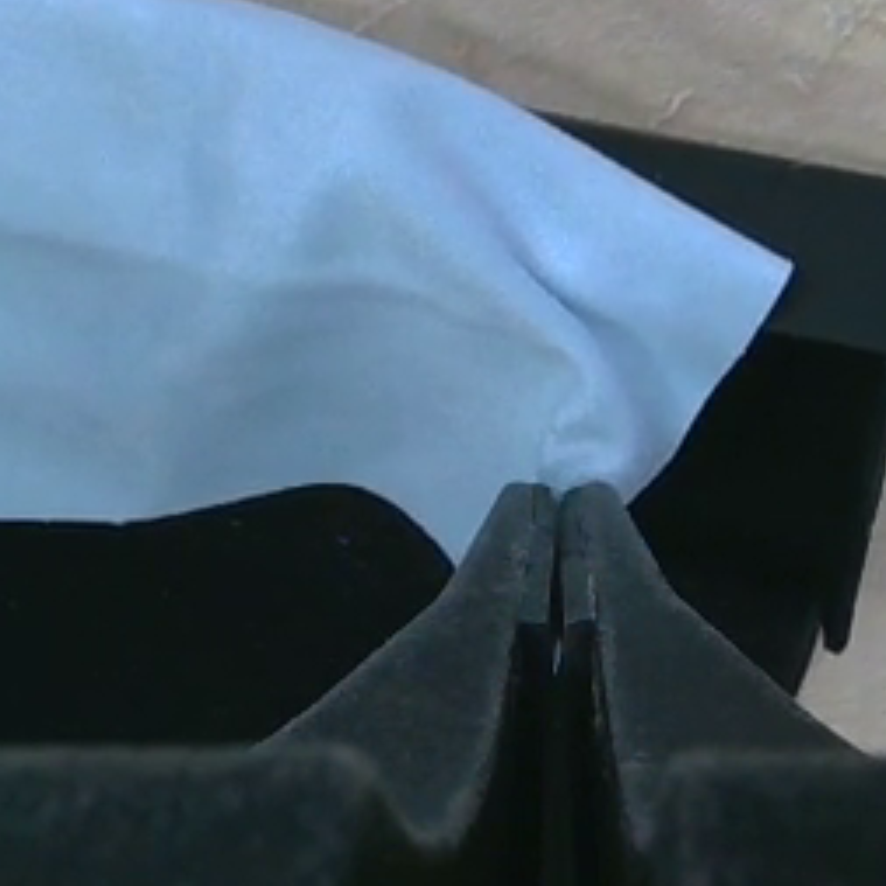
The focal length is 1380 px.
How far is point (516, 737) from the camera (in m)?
0.083
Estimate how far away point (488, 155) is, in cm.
14.4
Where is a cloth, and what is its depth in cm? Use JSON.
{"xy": [131, 250], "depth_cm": 15.3}
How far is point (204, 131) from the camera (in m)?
0.149
